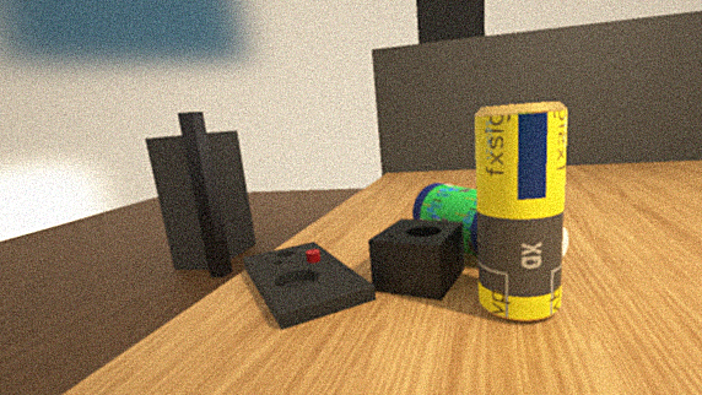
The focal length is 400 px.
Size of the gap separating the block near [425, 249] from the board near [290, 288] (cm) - 0.5cm
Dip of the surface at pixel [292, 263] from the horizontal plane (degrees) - 2 deg
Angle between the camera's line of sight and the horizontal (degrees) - 11 deg
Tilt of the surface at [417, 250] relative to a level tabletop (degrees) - 89 deg
